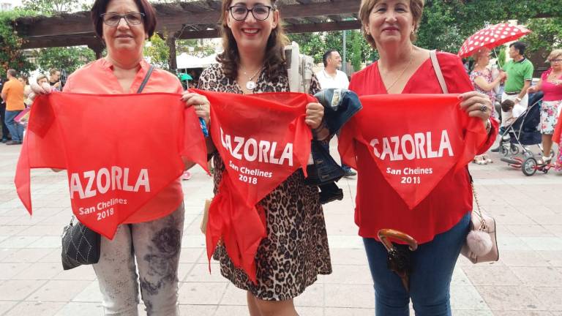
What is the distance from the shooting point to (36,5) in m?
25.1

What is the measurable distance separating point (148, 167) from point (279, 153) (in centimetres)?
60

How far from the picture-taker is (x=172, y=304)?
86.4 inches

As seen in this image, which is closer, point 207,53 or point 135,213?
point 135,213

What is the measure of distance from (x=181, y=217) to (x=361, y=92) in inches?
44.0

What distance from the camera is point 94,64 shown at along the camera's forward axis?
213 cm

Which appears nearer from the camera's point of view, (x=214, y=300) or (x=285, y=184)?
(x=285, y=184)

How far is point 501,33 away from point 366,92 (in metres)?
5.66

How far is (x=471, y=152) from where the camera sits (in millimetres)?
1840

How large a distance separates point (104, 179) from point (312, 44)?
974 inches

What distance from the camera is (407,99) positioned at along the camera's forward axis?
6.19ft

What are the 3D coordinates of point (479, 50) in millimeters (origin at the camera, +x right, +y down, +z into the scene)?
(3410, -1840, 7250)

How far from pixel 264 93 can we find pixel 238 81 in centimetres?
23

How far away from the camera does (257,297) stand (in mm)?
2057

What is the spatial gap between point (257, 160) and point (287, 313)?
2.53ft

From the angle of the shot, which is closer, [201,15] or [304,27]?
[201,15]

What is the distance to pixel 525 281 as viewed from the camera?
129 inches

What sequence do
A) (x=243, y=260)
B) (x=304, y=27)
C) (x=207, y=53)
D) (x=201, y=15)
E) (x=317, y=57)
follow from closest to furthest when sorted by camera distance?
(x=243, y=260), (x=201, y=15), (x=304, y=27), (x=317, y=57), (x=207, y=53)

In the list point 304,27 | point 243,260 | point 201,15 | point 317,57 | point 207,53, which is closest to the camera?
point 243,260

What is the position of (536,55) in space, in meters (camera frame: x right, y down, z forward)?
(12.92, -5.21, 21.39)

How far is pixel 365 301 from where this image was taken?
10.2ft

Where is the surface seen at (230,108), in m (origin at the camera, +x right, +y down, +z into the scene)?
(-0.23, -0.23, 1.97)

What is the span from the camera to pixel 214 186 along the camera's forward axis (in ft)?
7.16
